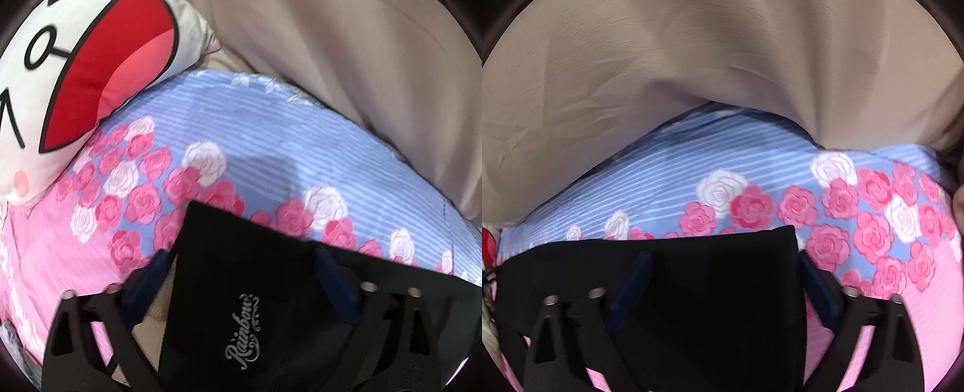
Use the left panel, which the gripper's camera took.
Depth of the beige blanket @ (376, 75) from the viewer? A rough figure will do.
8 centimeters.
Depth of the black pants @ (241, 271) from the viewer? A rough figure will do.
10 centimeters.
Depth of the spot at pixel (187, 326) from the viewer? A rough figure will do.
9 centimeters.
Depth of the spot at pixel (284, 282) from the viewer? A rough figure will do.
10 centimeters.
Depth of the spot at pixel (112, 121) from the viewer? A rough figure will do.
16 centimeters.
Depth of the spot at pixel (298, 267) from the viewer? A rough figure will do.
10 centimeters.
